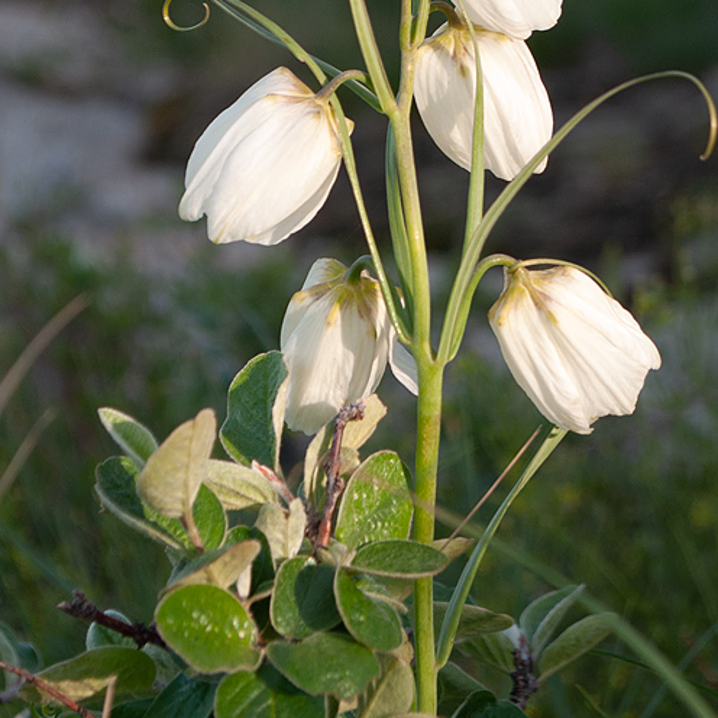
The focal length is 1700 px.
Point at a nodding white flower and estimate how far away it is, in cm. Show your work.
Location: (264, 162)
Endpoints: (210, 236), (314, 93)
Apparent span = √((314 − 210)² + (236 − 93)²) = 177 px
True span ≈ 3.6 cm
Depth = focal length × true span ÷ apparent span = 1700 × 3.6 ÷ 177 = 34.6 cm
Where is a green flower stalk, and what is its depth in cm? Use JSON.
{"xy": [471, 128], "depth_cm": 36.8}
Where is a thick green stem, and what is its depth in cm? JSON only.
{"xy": [426, 586], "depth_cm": 32.9}
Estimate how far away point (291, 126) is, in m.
0.343
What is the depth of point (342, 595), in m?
0.308
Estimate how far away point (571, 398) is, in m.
0.347
